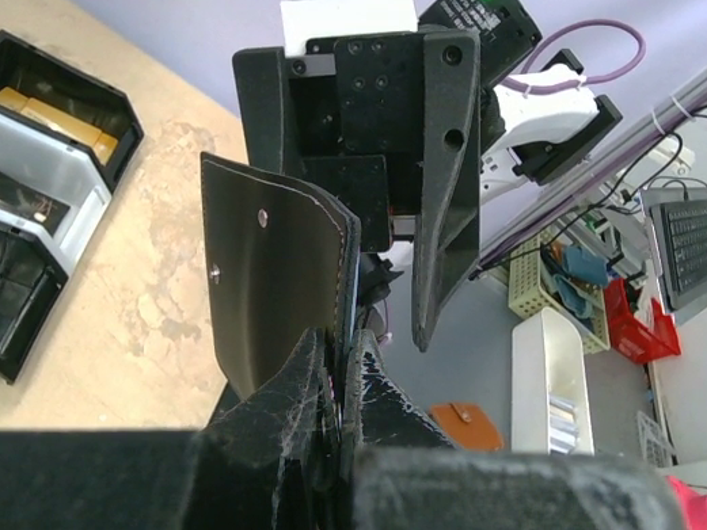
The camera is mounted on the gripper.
Camera-to-spot at 614,399 range? Reply in plain English.
Answer: The spot at 614,399 has a depth from the camera of 266.3 cm.
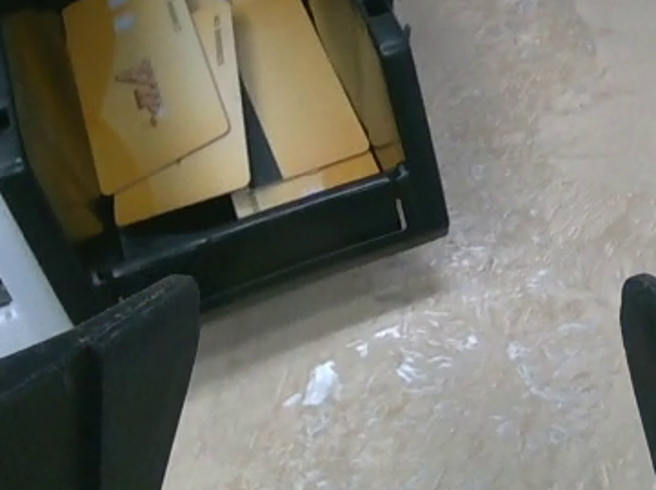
Camera-to-spot at 293,75 range? Reply in plain English.
Answer: The spot at 293,75 has a depth from the camera of 28.2 cm.
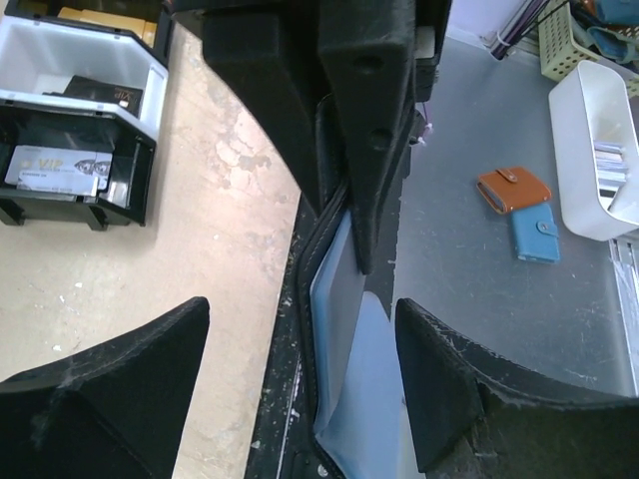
Camera-to-spot at 148,84 range? Reply in plain English.
Answer: The spot at 148,84 has a depth from the camera of 51.7 cm.
